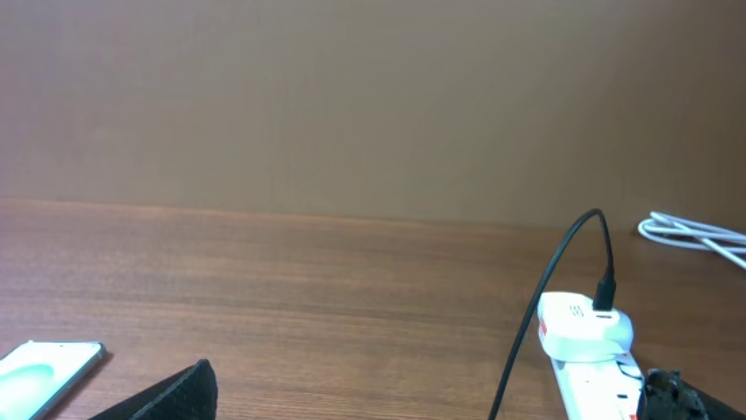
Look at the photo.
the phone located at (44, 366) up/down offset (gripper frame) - down: 0.164 m
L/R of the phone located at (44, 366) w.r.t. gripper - left
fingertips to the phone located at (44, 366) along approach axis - 0.185 m
